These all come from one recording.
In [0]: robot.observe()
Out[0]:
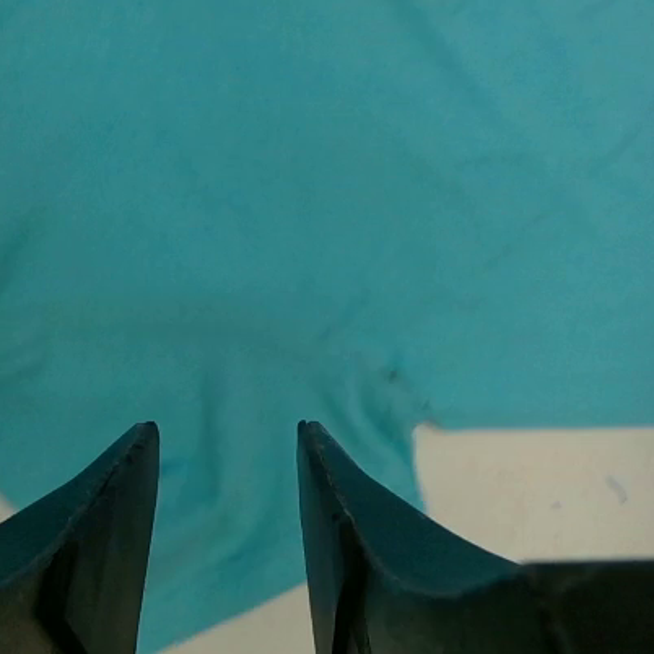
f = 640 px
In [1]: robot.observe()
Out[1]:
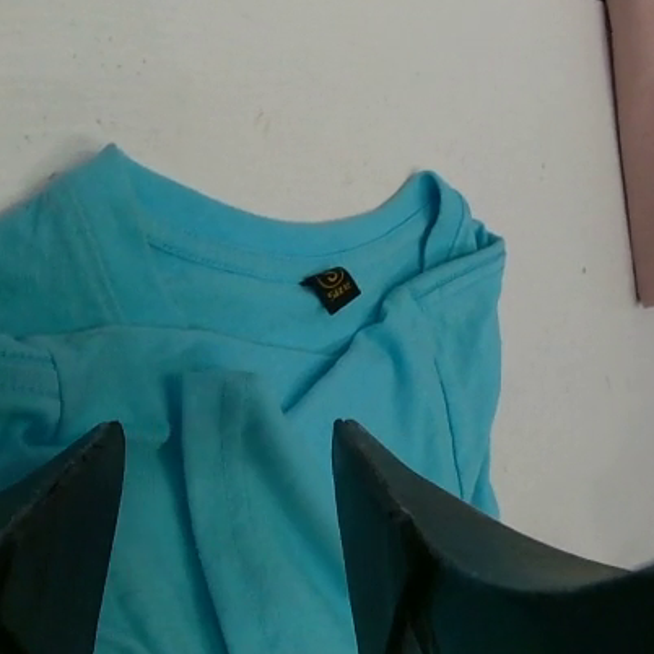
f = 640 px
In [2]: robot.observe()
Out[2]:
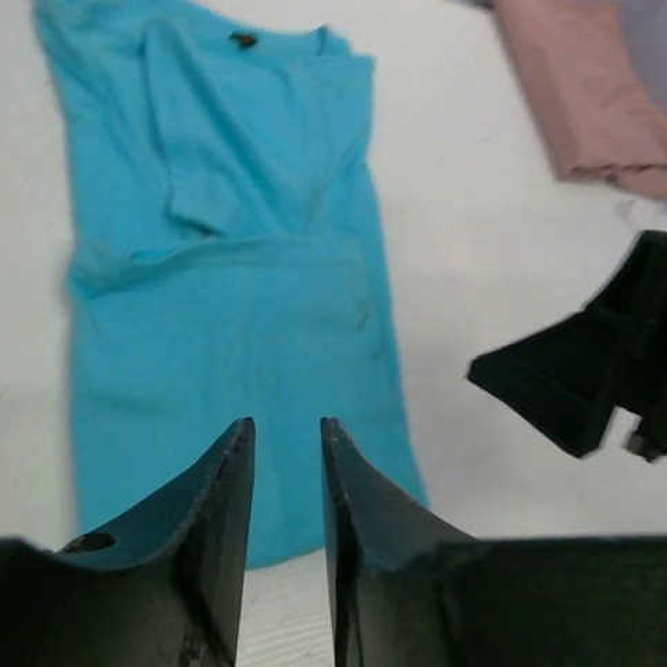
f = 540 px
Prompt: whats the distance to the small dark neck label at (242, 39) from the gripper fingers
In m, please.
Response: 0.386 meters.

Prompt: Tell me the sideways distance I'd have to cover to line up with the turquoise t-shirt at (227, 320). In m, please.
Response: 0.048 meters left.

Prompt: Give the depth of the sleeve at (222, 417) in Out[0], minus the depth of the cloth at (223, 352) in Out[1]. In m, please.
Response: 0.059 meters.

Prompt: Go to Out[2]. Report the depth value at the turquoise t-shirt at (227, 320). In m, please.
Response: 0.339 meters.

